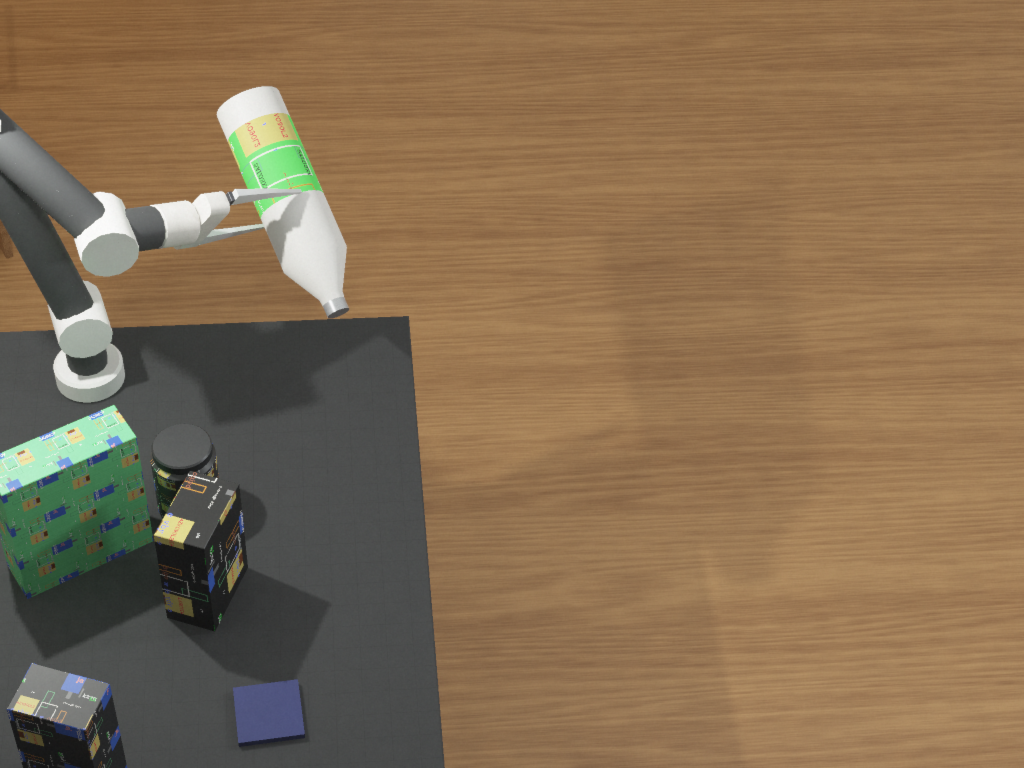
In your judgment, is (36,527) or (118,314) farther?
(118,314)

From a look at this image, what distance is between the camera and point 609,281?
361.0cm

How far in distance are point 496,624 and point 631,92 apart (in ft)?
4.61

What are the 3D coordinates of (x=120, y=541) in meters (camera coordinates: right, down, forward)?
(-0.482, 0.194, 2.333)

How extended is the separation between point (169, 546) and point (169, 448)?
178mm

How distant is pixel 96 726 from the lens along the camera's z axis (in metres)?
2.00

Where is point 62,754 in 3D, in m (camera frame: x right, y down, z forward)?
(-0.480, 0.396, 2.024)

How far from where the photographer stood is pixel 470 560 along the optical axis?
123.82 inches

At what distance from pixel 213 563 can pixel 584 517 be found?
111.2cm

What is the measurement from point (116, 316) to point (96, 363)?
1019mm

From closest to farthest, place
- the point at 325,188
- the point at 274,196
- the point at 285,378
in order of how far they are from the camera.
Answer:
1. the point at 274,196
2. the point at 285,378
3. the point at 325,188

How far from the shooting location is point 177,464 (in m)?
2.30

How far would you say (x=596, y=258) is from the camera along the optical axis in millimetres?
3652

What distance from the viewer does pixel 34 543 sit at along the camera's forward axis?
224.4 centimetres

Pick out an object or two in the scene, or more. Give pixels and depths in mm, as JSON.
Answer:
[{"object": "tile", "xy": [268, 713], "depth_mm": 2196}]

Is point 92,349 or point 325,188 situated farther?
point 325,188

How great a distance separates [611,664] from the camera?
9.891 ft

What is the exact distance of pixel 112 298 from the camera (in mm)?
3529
